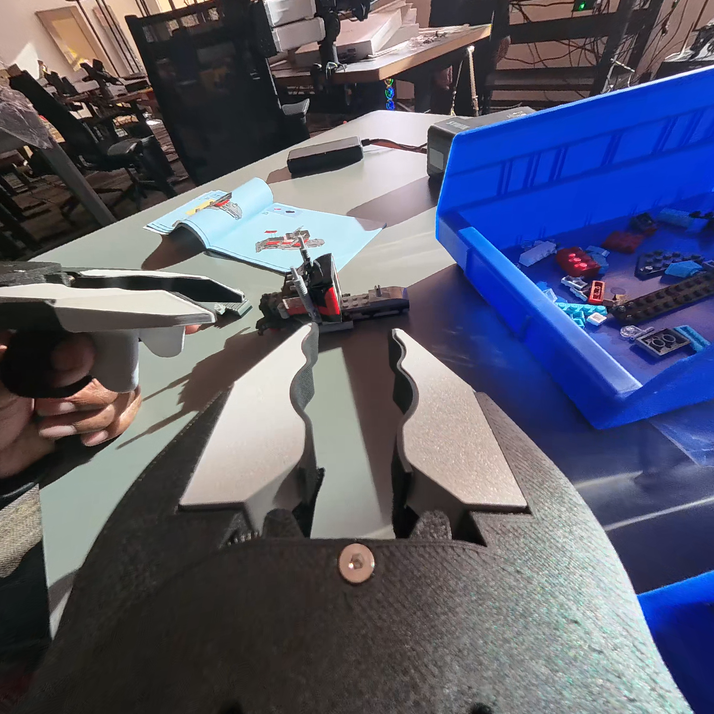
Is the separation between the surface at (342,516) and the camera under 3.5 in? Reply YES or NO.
NO.
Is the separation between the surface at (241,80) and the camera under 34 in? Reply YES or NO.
NO.
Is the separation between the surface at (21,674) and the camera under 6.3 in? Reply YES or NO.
NO.
